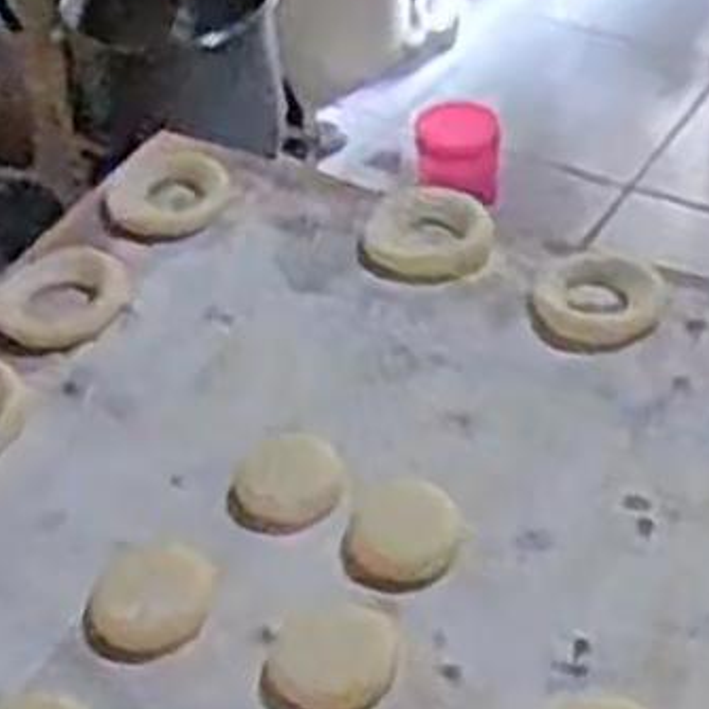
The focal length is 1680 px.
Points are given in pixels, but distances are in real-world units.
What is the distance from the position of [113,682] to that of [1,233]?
1.40m

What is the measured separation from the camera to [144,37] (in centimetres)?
211.7

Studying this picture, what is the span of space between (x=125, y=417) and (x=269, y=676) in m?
0.16

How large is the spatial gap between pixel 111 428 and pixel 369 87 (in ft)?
6.67

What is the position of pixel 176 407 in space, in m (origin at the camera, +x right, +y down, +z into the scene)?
(-0.079, 0.023, 0.763)

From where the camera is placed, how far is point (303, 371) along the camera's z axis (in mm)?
773

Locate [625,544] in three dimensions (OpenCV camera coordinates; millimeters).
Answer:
(109, 76, 685)

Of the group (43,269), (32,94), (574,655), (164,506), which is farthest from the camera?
(32,94)

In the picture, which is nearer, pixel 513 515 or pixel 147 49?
pixel 513 515

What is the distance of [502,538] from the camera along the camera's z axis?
687 millimetres

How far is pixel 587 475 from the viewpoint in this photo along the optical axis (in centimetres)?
71.4

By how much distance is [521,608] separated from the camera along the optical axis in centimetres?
66.0

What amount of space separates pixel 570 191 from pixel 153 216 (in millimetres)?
1591

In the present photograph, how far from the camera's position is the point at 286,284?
834mm

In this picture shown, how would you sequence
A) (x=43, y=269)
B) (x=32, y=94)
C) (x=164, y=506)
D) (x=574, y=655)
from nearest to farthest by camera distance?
1. (x=574, y=655)
2. (x=164, y=506)
3. (x=43, y=269)
4. (x=32, y=94)

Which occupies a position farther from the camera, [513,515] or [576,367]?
[576,367]

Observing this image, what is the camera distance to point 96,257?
33.31 inches

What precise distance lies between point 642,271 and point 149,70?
56.29 inches

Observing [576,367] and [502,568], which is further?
[576,367]

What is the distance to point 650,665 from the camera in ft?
2.06

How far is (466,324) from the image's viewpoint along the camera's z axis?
0.80m

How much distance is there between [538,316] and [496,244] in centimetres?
5.6

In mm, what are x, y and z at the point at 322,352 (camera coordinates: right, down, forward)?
(-15, -1, 785)
